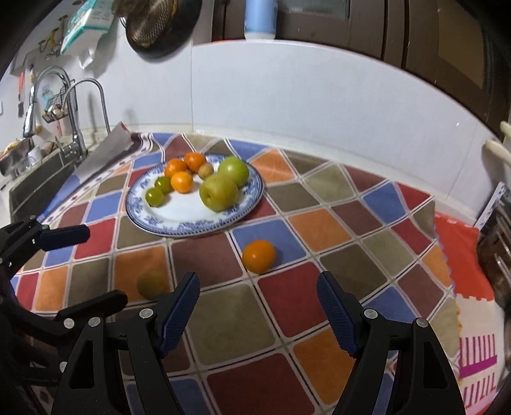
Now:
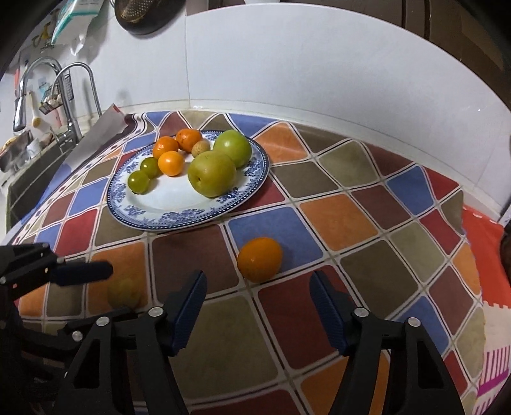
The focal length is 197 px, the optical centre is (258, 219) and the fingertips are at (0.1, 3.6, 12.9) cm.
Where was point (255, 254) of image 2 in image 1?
[256, 251]
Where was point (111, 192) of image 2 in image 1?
[129, 204]
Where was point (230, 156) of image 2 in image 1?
[233, 179]
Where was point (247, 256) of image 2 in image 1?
[249, 253]
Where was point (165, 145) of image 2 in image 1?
[176, 166]
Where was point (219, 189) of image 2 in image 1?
[224, 205]
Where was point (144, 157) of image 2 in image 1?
[156, 176]
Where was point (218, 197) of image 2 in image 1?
[223, 211]
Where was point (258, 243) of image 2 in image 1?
[257, 244]
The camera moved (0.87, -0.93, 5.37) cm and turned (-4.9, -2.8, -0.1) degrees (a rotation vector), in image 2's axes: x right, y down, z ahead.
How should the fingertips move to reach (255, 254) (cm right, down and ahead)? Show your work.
Same point in image 1: (256, 251)
Lens distortion: small
Corrected for the turn = (256, 251) rotated by (4.9, 2.8, 0.1) degrees = (266, 234)
Parallax in y = 234 − 254 = -20 px
Pixels from centre = 234 − 219 = 15 px
Depth = (focal length × move down − pixels from centre × move ahead) ÷ parallax = (197 × (-0.93) − 15 × 5.37) ÷ (-20) = (-183.21 − 80.55) ÷ (-20) = -263.76 ÷ (-20) = 13.2 cm
Right of the camera = (x − centre x) × depth ÷ focal length = (255 − 258) × 13.2 ÷ 197 = -0.2 cm
Down from the camera = (y − centre y) × depth ÷ focal length = (254 − 219) × 13.2 ÷ 197 = 2.3 cm
From the fingertips = (right, down, depth) − fingertips = (-0.2, 2.3, 13.2) − (0.1, 3.6, 12.9) = (-0.3, -1.3, 0.3) cm
Between the fingers? maybe
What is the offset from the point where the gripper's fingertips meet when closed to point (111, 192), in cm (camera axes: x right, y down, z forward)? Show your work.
Same point in image 1: (129, 204)
Lens distortion: too large to triangulate
Depth by eye ≈ 19.7 cm
Right of the camera ≈ -18.6 cm
Down from the camera ≈ -3.3 cm
From the fingertips = (right, down, depth) − fingertips = (-18.6, -3.3, 19.7) − (0.1, 3.6, 12.9) = (-18.7, -6.9, 6.8) cm
Between the fingers? no
